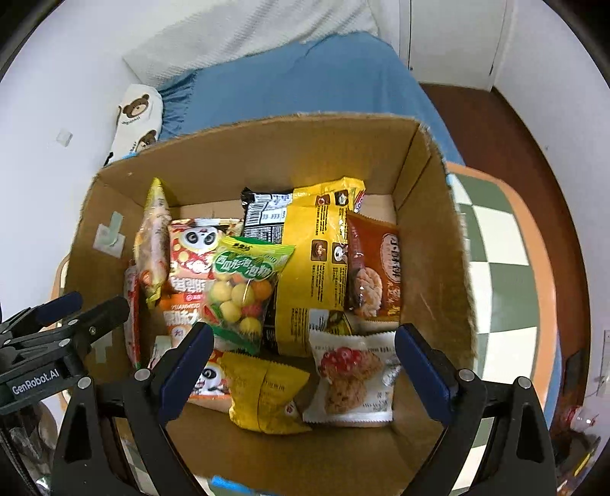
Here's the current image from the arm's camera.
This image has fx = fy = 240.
Between the spot at (x=165, y=190) and the green candy bag at (x=241, y=289), how far is it?
[1] 29.9 cm [2] 9.2 cm [3] 16.6 cm
3
What's the z-distance of the green candy bag at (x=241, y=289) from the camera?
[1] 82.2 cm [2] 18.0 cm [3] 175.8 cm [4] 38.4 cm
2
The spot at (x=338, y=326) and the spot at (x=297, y=121): which one is nearer to the camera?
[1] the spot at (x=297, y=121) [2] the spot at (x=338, y=326)
1
what depth is the open cardboard box at (x=266, y=140) at
[1] 23.8 cm [2] 16.8 cm [3] 33.6 cm
2
The spot at (x=483, y=292) is how far from the camera?
[1] 29.1 cm [2] 41.0 cm [3] 20.6 cm
3
Using depth, how far is the spot at (x=436, y=222) from the spot at (x=483, y=292)?
[1] 6.2 cm [2] 13.4 cm
2
Tell me the distance from the camera to the spot at (x=436, y=222).
[1] 14.7 cm [2] 21.7 cm [3] 31.9 cm
1
Give me the depth of the spot at (x=413, y=173).
[1] 3.8 cm [2] 17.2 cm [3] 8.1 cm [4] 36.4 cm
2
